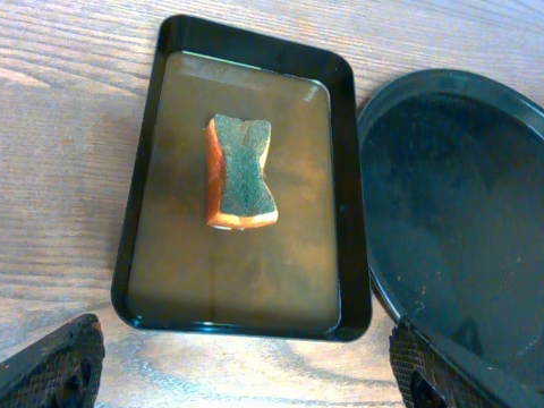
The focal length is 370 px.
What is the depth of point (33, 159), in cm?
28.9
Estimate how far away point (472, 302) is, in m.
0.344
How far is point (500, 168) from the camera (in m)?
0.418
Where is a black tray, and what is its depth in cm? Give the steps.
Pixel: (190, 34)
Endpoints: (134, 170), (359, 185)
Apparent span = sqrt((359 - 134)^2 + (185 - 170)^2) = 225 px
Actual span: about 19.0 cm
Distance from the camera = focal length * actual span / apparent span = 370 * 19.0 / 225 = 31.2 cm
